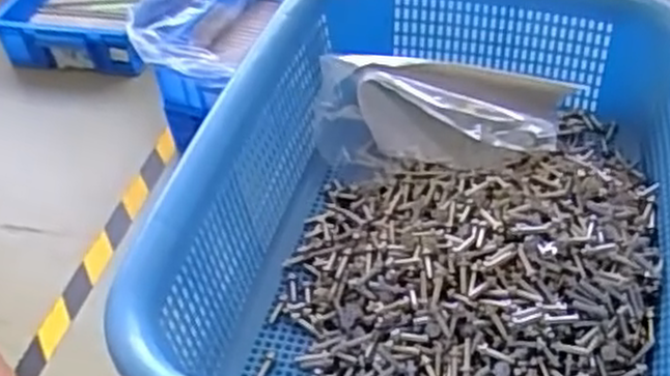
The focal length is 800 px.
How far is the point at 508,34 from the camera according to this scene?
437 millimetres

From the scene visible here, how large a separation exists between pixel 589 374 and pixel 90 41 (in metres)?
1.737

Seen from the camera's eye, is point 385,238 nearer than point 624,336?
No

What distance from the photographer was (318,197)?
15.72 inches

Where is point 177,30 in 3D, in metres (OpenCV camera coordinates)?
(-0.288, -0.295, 1.609)

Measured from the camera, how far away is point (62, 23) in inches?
74.68

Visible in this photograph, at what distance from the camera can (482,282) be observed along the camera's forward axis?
0.309 m

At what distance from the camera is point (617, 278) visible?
1.042ft

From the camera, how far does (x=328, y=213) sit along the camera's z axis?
1.268 ft

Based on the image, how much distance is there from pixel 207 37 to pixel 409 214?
132.6cm

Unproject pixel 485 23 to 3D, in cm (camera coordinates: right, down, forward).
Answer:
(8.3, -8.9, 43.4)

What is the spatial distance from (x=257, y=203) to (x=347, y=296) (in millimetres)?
61

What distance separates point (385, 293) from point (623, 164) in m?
0.157

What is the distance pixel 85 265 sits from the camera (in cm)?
145.5

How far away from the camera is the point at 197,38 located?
1614 mm

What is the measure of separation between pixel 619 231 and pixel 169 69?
125.6cm

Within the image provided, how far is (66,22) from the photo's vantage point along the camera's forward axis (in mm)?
1896

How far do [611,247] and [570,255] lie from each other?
0.022 m

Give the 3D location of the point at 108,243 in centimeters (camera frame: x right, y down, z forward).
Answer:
(-39.2, 10.4, 148.9)
